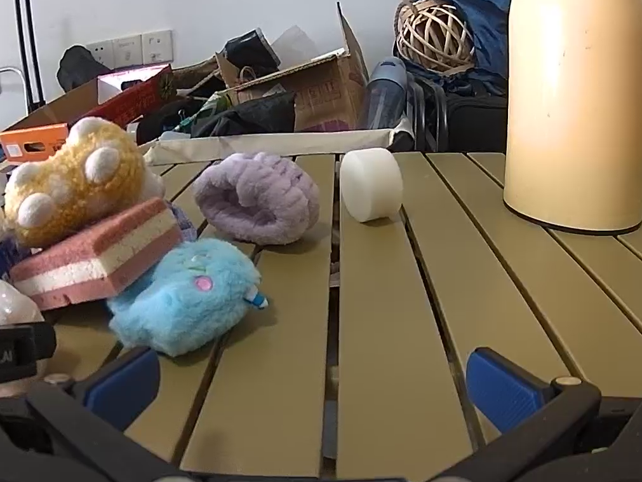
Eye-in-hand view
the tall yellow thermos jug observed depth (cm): 29.9
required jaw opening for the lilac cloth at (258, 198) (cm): 7.0
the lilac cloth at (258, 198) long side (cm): 10.0
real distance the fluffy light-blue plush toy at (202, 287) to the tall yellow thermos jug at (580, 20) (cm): 33.5
